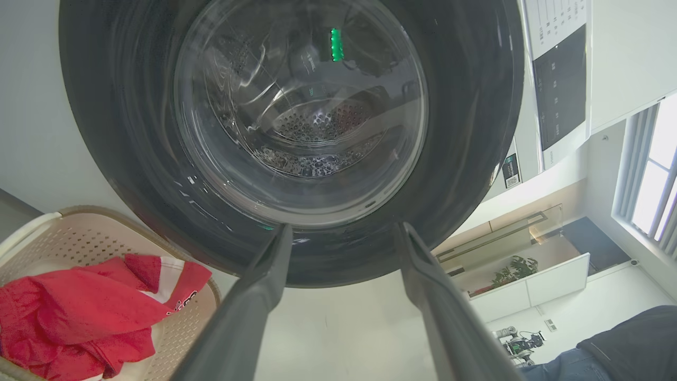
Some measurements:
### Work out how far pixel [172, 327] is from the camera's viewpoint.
about 41.4 centimeters

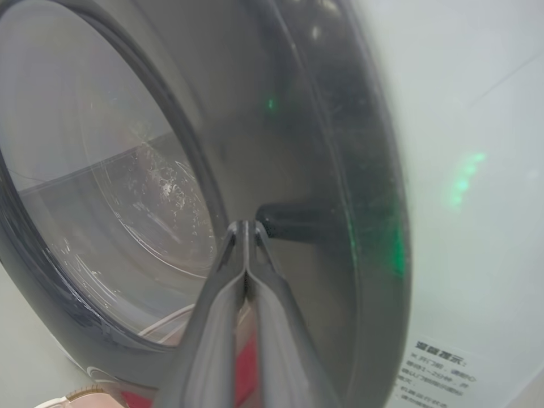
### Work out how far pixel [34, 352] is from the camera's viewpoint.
about 50.0 centimeters

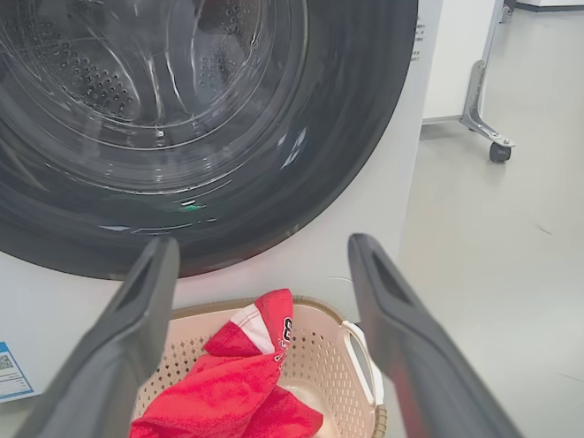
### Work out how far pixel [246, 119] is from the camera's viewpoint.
about 44.0 centimeters

